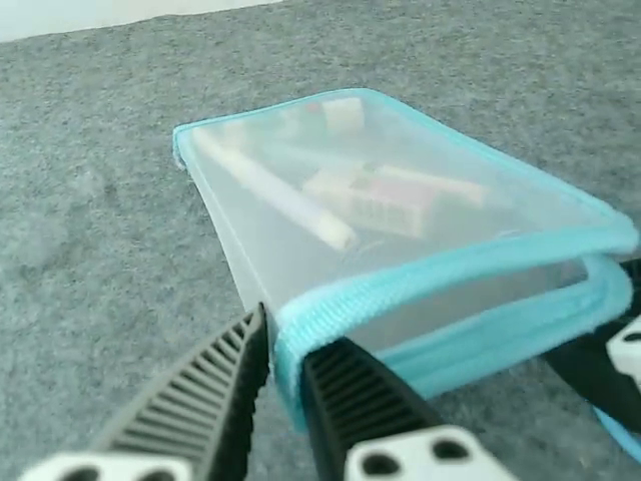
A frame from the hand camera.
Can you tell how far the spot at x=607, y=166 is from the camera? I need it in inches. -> 9 inches.
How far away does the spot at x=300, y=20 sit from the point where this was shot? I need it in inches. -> 13 inches.
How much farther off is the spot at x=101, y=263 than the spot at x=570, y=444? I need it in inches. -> 2 inches.
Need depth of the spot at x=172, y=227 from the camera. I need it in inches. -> 9 inches.
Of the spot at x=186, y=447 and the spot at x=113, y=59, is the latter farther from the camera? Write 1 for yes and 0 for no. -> 1
